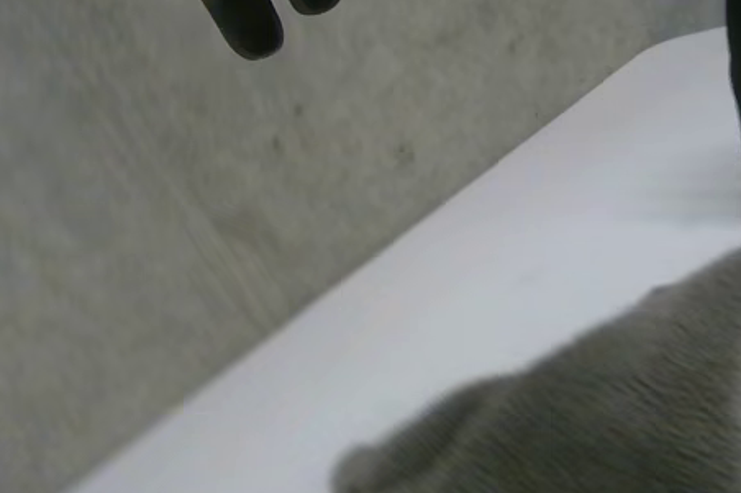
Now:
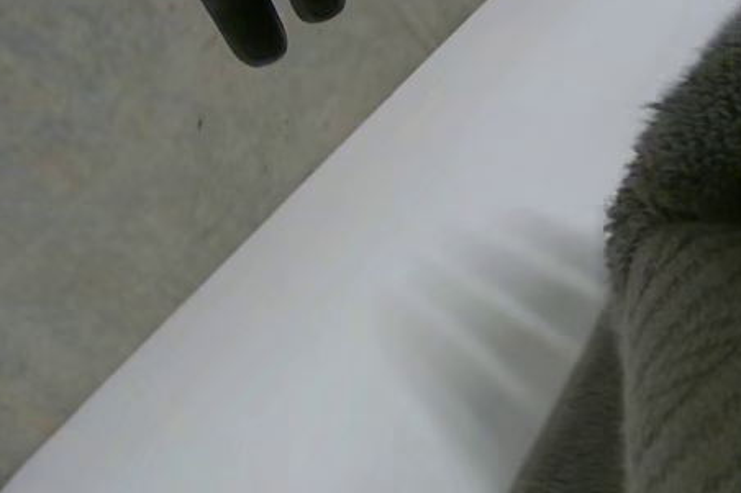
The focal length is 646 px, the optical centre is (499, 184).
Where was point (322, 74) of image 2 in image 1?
[135, 357]
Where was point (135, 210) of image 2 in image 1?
out of view
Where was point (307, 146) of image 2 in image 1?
[98, 438]
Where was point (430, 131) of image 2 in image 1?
[224, 458]
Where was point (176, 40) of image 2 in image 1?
out of view
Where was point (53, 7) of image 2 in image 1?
out of view
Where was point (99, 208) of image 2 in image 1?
out of view
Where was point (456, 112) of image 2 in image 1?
[256, 439]
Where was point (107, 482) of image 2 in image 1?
out of view
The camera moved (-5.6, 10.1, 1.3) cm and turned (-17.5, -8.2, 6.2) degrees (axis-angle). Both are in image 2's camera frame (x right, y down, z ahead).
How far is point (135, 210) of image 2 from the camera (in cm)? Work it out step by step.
Match in image 1: out of view, so can't triangulate
Estimated depth ≈ 54.0 cm
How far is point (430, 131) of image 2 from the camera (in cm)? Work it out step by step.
Match in image 1: (224, 458)
Lens distortion: small
Corrected for the turn = (224, 458) rotated by (17.5, 8.2, -6.2) degrees = (362, 259)
Disparity in y = 259 - 131 = 128 px
Pixels from centre = 259 - 184 = 75 px
Depth = (focal length × move down - pixels from centre × move ahead) / disparity = (646 × 10.1 - 75 × 1.3) / 128 = (6524.6 - 97.5) / 128 = 6427.1 / 128 = 50.2 cm
